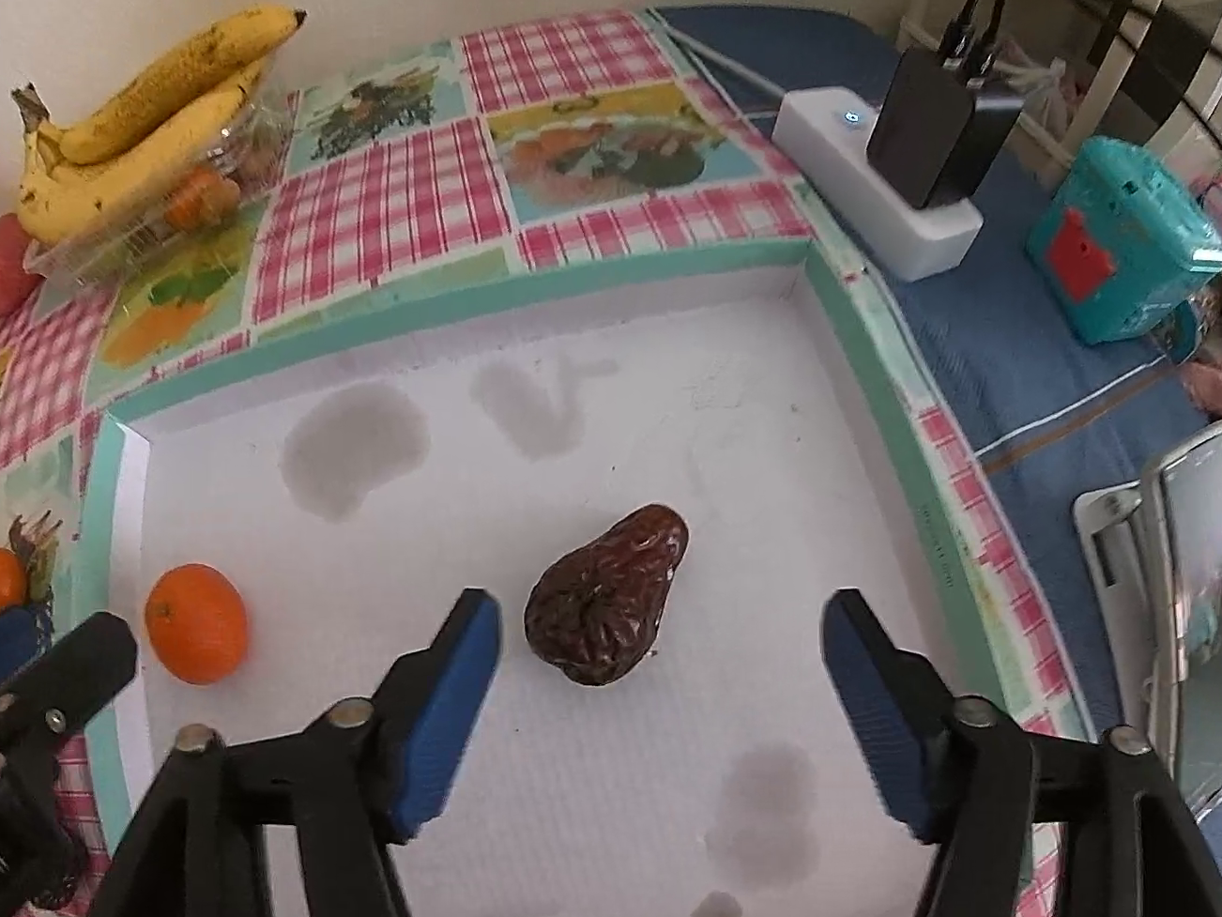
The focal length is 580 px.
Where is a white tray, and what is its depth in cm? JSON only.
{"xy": [594, 819], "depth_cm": 14.1}
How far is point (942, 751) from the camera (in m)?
0.066
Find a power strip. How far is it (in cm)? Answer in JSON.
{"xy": [824, 129], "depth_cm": 24.0}
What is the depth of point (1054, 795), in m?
0.057
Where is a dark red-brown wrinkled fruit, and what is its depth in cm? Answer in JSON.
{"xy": [594, 607], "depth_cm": 13.7}
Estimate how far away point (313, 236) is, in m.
0.225
